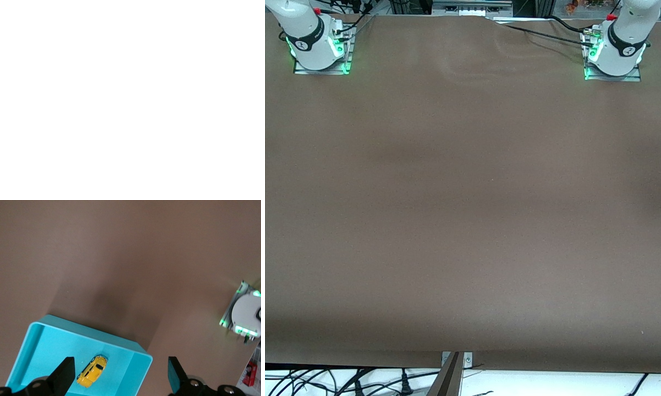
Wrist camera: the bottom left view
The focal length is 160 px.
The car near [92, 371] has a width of 0.048 metres.
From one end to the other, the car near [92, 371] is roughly 0.102 metres.
